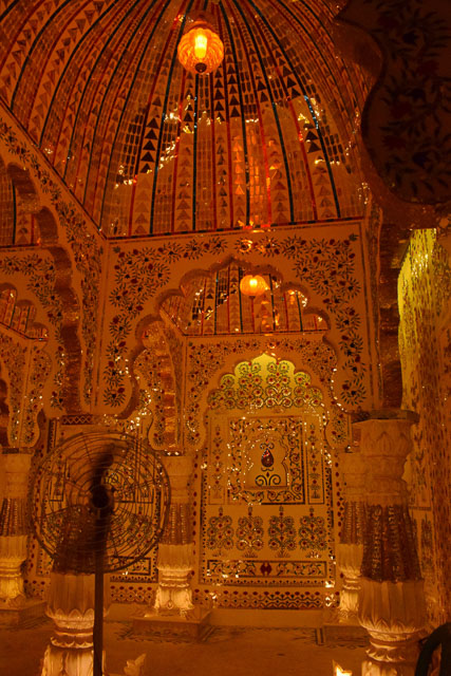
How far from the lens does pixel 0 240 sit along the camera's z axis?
5168 mm

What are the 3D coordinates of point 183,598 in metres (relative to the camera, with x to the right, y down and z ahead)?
(-0.52, 3.22, 7.15)

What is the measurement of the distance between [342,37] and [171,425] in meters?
6.24

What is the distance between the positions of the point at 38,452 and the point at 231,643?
15.2 feet

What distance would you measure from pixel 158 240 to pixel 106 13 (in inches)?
68.3

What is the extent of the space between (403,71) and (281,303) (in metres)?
6.87

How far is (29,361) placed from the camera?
28.6ft

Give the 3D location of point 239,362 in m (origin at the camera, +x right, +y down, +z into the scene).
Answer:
(0.20, 0.36, 8.27)

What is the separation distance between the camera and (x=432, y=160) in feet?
4.94

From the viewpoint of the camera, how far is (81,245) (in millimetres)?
4707

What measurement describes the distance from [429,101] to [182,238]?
11.7ft

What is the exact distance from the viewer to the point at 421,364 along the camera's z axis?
4.79 metres

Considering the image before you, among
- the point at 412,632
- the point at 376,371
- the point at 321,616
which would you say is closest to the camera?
the point at 412,632

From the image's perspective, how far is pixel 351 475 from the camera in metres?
7.46

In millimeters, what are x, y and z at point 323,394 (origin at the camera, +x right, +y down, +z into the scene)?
(1187, 683, 6977)

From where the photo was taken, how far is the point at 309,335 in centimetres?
852

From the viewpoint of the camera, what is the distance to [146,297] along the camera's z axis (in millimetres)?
4855

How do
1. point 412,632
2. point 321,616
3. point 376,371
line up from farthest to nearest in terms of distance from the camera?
1. point 321,616
2. point 376,371
3. point 412,632

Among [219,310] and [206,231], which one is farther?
[219,310]

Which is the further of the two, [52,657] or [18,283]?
[18,283]

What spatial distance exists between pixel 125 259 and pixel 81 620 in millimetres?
2844

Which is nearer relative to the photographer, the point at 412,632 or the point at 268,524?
the point at 412,632

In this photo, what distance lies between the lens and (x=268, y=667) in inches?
226
